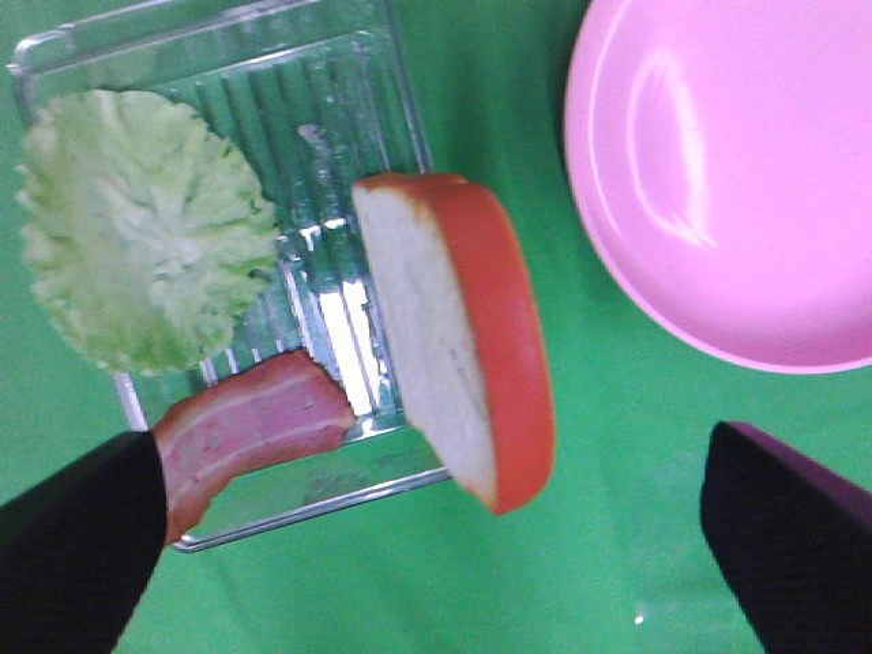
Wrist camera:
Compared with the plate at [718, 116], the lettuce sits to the left in the photo.
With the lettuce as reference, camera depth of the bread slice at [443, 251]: closer.
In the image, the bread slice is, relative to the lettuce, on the right.
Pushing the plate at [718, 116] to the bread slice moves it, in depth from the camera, closer
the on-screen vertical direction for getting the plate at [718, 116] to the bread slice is down
